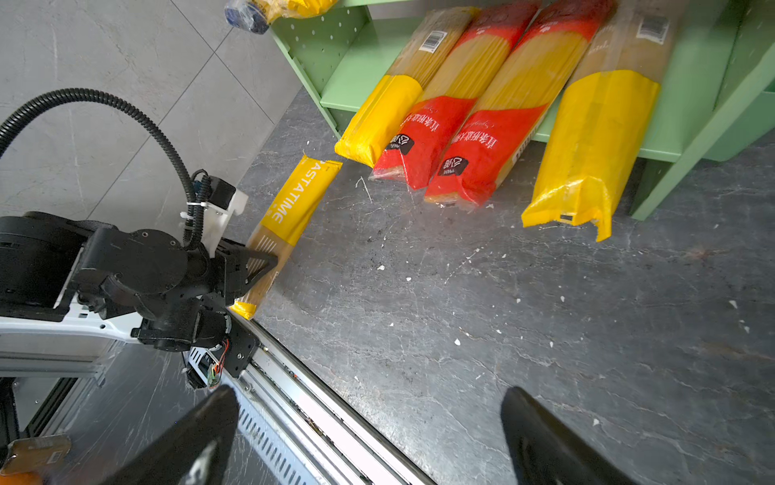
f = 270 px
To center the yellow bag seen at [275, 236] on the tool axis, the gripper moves 15.7 cm to the left and 9.6 cm down.
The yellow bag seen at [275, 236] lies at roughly 43.1 cm from the camera.
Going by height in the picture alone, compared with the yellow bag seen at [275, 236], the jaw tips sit lower.
